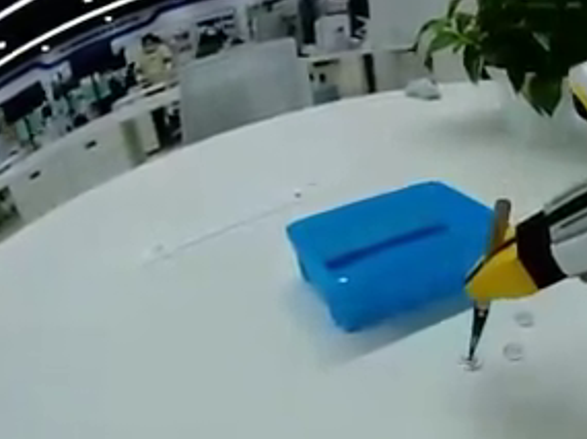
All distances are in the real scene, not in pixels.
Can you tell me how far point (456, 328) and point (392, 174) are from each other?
1.120 ft

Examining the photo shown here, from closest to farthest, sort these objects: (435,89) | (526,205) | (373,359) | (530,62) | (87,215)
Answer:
(373,359) < (526,205) < (530,62) < (87,215) < (435,89)

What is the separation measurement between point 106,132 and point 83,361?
2207 millimetres

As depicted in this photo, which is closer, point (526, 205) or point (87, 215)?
point (526, 205)

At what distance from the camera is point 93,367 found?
0.387 metres

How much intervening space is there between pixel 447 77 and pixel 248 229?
196.7 centimetres

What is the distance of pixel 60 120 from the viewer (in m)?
4.534

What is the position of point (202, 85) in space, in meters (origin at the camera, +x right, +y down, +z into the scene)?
(-0.337, -0.493, 1.505)

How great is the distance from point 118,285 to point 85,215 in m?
0.397

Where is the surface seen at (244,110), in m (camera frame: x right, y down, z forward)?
(-0.186, -0.394, 1.524)

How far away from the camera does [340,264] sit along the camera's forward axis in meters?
0.420

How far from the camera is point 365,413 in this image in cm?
26.3

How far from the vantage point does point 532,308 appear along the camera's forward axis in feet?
1.034

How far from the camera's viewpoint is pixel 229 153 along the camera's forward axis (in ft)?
2.958

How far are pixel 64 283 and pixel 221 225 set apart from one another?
0.253 meters

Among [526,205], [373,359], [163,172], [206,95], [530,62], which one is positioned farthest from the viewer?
[206,95]

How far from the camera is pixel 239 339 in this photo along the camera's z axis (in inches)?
14.40

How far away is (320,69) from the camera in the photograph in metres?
3.633

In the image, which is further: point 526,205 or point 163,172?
point 163,172

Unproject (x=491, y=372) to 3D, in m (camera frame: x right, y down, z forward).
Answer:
(0.137, 0.103, 0.267)

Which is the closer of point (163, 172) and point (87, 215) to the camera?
point (87, 215)

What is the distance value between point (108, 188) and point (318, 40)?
2516 mm

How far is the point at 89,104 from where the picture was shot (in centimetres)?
456.6
